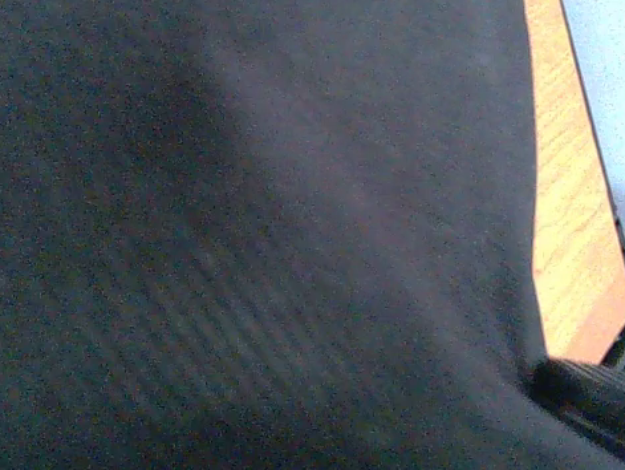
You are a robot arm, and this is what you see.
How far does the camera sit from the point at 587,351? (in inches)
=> I'd say 16.7 in.
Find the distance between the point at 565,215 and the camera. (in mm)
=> It's about 393 mm away.
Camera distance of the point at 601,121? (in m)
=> Close to 0.474 m.
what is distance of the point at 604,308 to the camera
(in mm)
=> Approximately 440 mm.
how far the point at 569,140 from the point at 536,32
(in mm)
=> About 84 mm.
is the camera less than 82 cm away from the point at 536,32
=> Yes
